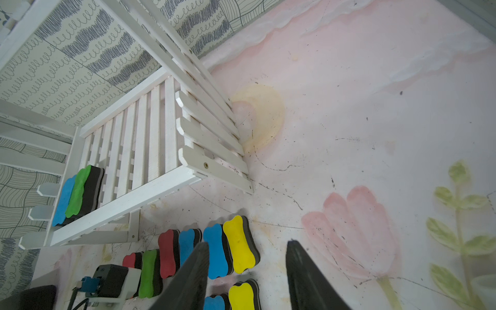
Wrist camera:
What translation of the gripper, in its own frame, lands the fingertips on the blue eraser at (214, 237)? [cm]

5.2 centimetres to the left, 15.7 centimetres down, 13.4 centimetres forward

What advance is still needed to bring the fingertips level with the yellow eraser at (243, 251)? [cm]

approx. 10.6 centimetres

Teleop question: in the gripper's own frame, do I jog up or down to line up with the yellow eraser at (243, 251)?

down

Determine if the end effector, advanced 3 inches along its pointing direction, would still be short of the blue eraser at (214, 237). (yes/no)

yes

